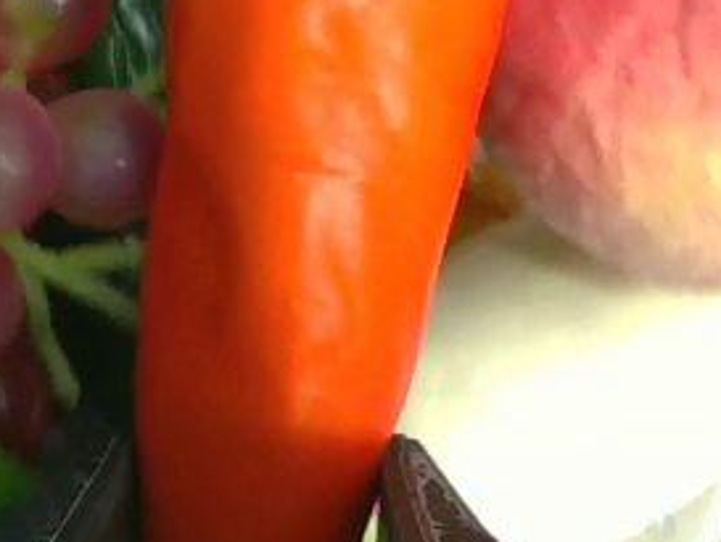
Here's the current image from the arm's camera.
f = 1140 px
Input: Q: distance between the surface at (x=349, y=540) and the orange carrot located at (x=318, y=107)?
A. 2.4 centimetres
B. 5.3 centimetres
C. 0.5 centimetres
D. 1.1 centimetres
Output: B
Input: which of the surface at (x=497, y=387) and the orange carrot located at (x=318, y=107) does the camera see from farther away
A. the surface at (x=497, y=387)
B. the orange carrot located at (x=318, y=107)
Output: A
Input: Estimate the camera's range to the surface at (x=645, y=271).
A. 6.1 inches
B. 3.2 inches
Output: A
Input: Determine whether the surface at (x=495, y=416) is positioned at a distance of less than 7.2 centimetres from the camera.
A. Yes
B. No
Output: B
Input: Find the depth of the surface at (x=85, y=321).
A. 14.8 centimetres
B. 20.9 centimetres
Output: A
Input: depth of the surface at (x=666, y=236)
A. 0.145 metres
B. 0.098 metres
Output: A
